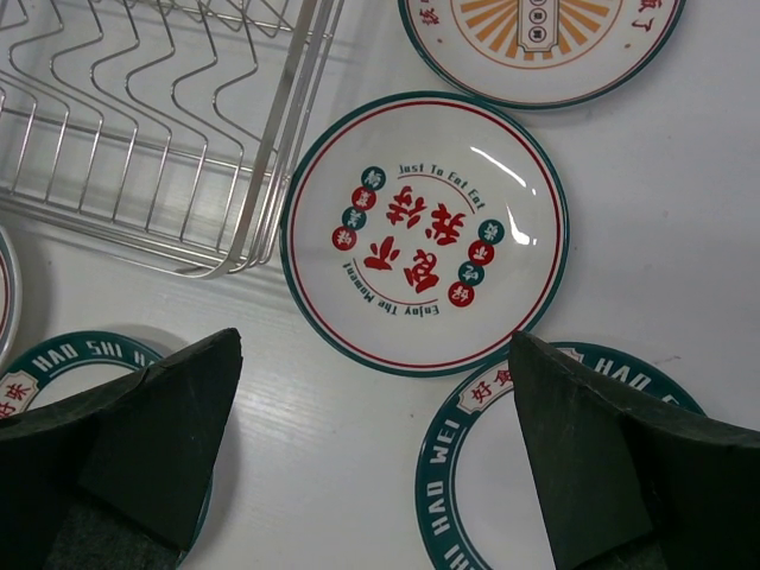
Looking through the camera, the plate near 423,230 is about thirty-four centimetres away.
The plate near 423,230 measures twenty centimetres across.
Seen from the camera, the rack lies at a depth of thirty-eight centimetres.
